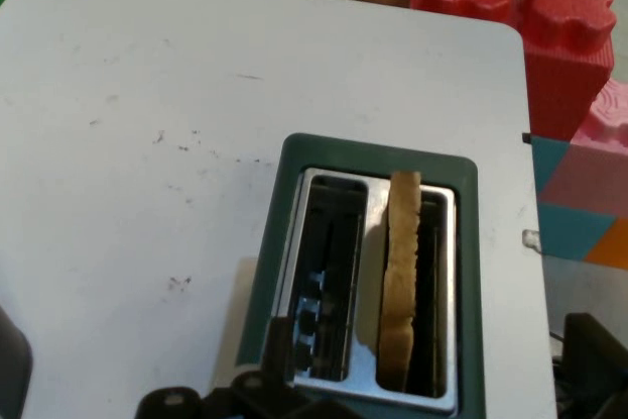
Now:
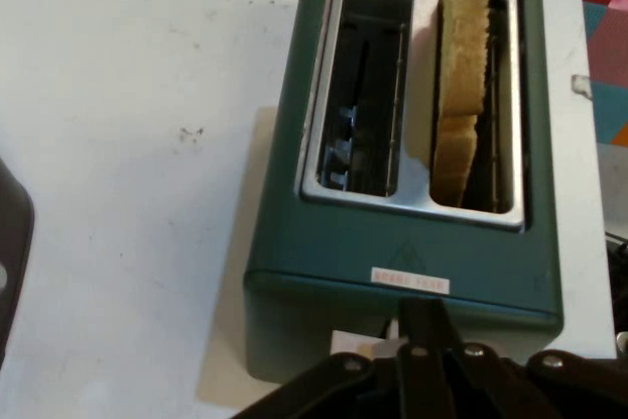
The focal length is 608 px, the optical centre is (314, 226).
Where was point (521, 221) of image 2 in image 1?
[454, 405]
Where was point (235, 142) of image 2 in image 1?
[219, 291]
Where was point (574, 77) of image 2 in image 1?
[525, 232]
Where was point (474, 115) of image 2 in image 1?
[409, 317]
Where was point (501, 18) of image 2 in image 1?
[441, 214]
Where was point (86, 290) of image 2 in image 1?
out of view
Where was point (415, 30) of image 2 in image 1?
[368, 227]
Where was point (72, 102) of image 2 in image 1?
[73, 253]
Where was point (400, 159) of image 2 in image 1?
[352, 346]
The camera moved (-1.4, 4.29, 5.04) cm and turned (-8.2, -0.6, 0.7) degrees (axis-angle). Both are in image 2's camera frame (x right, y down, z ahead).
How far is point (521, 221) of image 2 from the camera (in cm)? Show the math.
Same point in image 1: (454, 405)
Lens distortion: small
Without the rotation = (454, 405) rotated by (8.2, 0.6, -0.7) degrees = (458, 312)
Parallax in y = 312 - 221 = 91 px
Pixels from centre = 312 - 226 = 86 px
Depth = (focal length * move down - pixels from centre * move ahead) / parallax = (608 * 4.29 - 86 * 5.04) / 91 = (2608.32 - 433.44) / 91 = 2174.88 / 91 = 23.9 cm
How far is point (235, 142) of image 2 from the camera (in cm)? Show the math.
Same point in image 1: (219, 291)
Lens distortion: small
Without the rotation = (219, 291) rotated by (8.2, 0.6, -0.7) degrees = (226, 205)
Parallax in y = 205 - 142 = 63 px
Pixels from centre = 205 - 226 = -21 px
Depth = (focal length * move down - pixels from centre * move ahead) / parallax = (608 * 4.29 - (-21) * 5.04) / 63 = (2608.32 - (-105.84)) / 63 = 2714.16 / 63 = 43.1 cm
